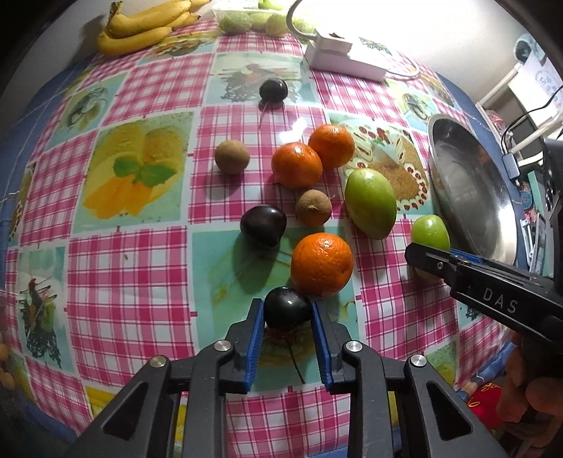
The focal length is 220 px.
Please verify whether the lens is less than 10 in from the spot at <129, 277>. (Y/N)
Y.
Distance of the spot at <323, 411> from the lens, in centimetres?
12.3 cm.
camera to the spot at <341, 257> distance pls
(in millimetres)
118 mm.
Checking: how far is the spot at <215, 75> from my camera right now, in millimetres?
175 mm.
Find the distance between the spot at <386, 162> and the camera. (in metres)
0.185 m.
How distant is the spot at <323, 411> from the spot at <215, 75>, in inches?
13.0 in.
